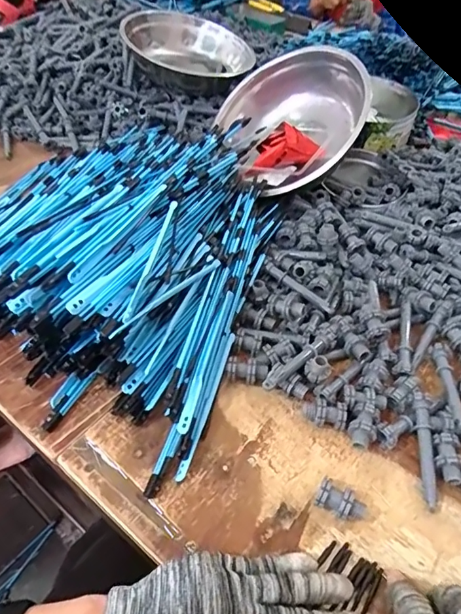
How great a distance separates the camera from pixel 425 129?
75.8cm

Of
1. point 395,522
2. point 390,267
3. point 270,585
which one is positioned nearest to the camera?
point 270,585

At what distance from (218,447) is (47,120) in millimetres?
621

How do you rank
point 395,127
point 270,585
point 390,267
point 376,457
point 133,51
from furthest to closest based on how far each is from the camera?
1. point 133,51
2. point 395,127
3. point 390,267
4. point 376,457
5. point 270,585

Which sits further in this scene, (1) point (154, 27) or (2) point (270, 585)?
(1) point (154, 27)

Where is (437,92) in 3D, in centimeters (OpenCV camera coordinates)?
(38.5, -39.8, 82.8)

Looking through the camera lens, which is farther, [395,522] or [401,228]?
[401,228]

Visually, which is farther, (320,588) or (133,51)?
(133,51)

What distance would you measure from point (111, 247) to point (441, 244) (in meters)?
0.382

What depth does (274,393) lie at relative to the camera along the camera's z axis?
0.420 metres

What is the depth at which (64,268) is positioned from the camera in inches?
14.72

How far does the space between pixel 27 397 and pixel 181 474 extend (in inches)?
6.31

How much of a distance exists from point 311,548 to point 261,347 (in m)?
0.176

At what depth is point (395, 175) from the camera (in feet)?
2.082

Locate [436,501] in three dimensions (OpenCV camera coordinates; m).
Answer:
(0.165, 0.155, 0.357)

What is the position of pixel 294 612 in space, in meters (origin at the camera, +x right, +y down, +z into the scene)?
(0.041, 0.195, 0.285)

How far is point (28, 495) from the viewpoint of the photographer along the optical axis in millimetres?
1123

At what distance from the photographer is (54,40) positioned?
811 millimetres

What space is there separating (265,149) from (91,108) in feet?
1.100

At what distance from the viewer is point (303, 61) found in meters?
0.606

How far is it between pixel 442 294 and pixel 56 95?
682mm

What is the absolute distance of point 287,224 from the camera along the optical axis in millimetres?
541

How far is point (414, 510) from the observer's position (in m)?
0.355
